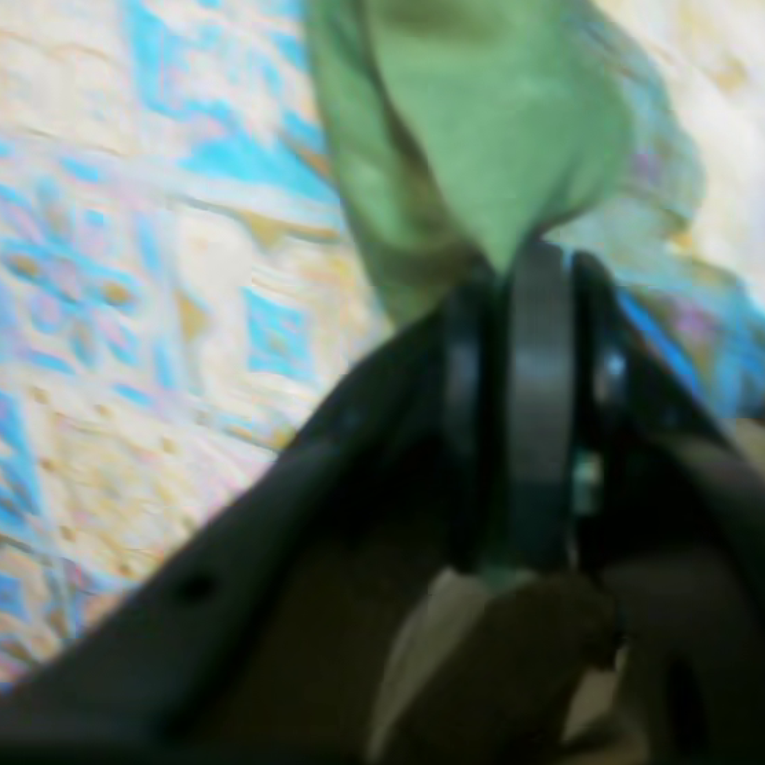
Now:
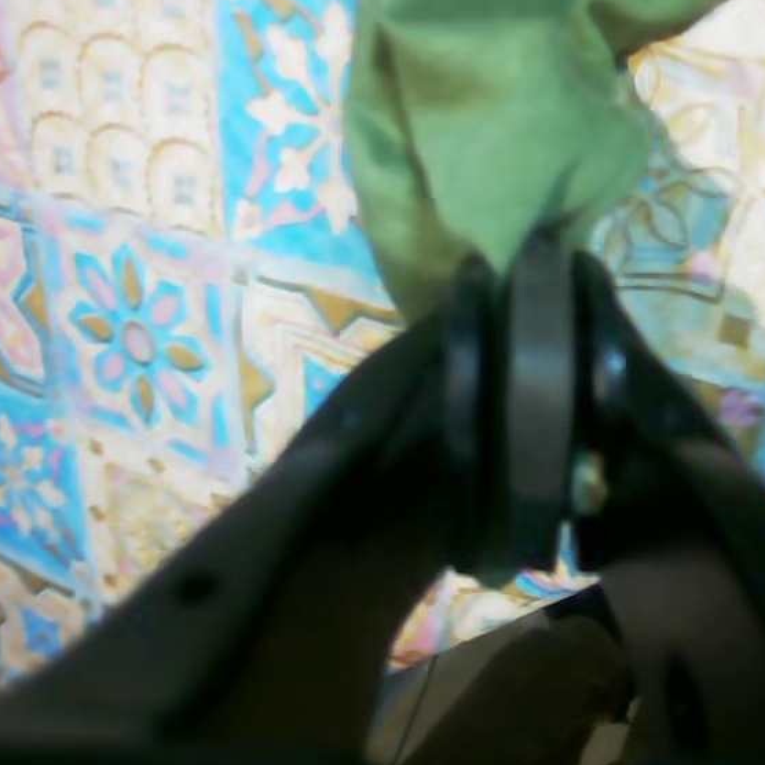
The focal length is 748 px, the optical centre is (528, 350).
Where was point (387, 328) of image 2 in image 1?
[317, 247]
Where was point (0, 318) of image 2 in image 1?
out of view
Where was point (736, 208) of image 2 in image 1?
[674, 93]
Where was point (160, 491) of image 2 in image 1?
[108, 438]
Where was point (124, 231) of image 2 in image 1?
[38, 156]
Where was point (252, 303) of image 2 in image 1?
[181, 229]
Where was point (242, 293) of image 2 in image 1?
[170, 219]
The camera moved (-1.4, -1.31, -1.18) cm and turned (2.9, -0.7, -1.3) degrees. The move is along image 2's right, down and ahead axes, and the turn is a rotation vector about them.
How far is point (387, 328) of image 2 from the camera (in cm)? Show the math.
Match in image 1: (317, 247)
Lens distortion: small
Corrected for the turn = (317, 247) rotated by (-2.9, 0.7, 1.3) degrees = (330, 281)
Disparity in x = 330 - 387 = -57 px
Pixels from centre = 330 - 528 = -198 px
Depth = (focal length · move right - pixels from centre · move ahead) / disparity = (748 · (-1.4) - (-198) · (-1.18)) / (-57) = (-1047.2 - 233.64) / (-57) = -1280.84 / (-57) = 22.5 cm
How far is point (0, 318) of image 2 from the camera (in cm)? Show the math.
Match in image 1: out of view, so can't triangulate
Depth ≈ 31.3 cm
